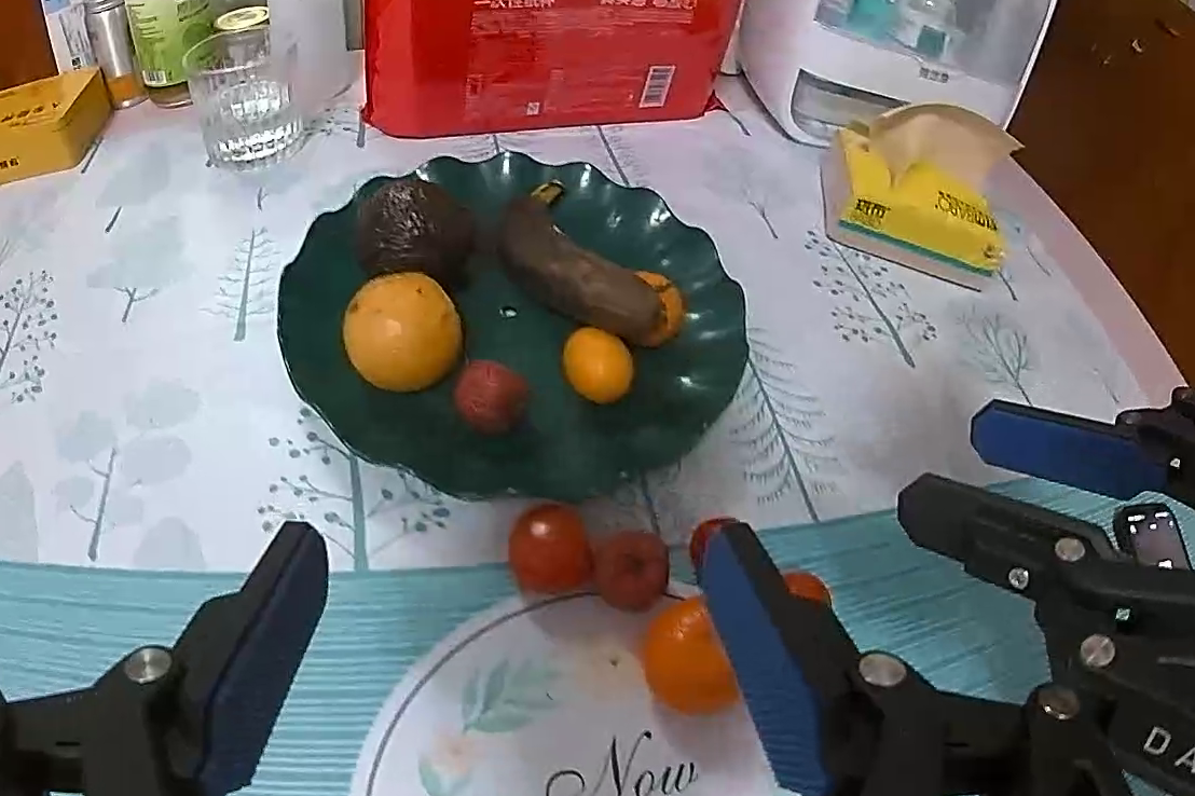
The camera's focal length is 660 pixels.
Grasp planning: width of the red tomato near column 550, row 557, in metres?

0.031m

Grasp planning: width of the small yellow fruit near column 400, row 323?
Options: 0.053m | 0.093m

0.053m

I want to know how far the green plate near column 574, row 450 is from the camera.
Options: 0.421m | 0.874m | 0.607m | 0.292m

0.292m

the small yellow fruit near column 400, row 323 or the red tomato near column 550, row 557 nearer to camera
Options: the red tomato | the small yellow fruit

the red tomato

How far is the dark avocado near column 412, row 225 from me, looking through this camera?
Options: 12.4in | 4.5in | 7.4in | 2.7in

12.4in

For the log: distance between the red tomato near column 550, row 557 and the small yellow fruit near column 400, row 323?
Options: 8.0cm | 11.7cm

11.7cm

